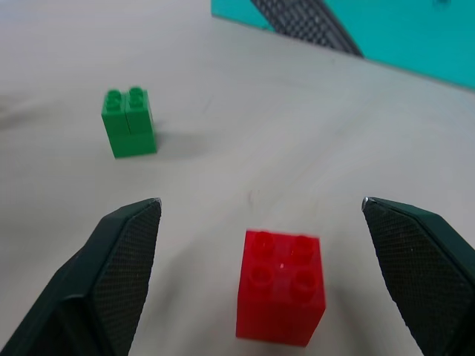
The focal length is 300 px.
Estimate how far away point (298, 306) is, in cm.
9.3
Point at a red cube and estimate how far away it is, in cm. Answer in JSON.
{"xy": [280, 286], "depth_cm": 9.3}
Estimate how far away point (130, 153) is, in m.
0.212
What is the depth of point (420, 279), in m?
0.071
